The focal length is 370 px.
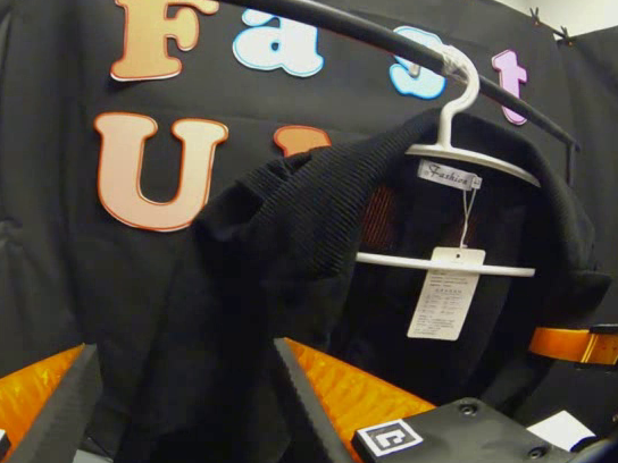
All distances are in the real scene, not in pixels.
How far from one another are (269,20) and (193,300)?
0.812m

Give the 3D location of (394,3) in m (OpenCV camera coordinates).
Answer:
(0.328, -0.735, 0.885)

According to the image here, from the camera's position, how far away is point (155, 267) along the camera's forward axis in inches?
32.91

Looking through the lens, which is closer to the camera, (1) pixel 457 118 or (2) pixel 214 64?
(1) pixel 457 118

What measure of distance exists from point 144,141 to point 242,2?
676 millimetres

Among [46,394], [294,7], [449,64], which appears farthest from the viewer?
[449,64]

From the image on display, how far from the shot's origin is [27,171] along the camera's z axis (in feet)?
2.135

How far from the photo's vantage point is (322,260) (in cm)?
25.0

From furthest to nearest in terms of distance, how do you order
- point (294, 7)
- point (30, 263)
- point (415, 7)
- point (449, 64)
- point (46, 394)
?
1. point (415, 7)
2. point (30, 263)
3. point (449, 64)
4. point (294, 7)
5. point (46, 394)

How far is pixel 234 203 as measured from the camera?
29.0 cm

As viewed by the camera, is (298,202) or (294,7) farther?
(298,202)

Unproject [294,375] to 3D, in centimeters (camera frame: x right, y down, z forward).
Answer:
(-0.1, 5.9, 12.4)

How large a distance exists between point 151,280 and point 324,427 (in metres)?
0.853

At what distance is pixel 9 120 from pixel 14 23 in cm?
32.3

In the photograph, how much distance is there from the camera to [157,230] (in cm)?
80.6

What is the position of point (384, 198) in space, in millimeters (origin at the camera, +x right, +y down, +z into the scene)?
(58, -27, 273)

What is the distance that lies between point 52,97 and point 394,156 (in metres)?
0.838

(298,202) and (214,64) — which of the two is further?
(214,64)

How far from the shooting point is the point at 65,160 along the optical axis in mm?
717

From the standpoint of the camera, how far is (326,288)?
0.253m

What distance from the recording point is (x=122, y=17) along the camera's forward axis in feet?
2.195

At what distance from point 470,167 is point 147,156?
27.72 inches

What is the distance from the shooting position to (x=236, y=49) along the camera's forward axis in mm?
759
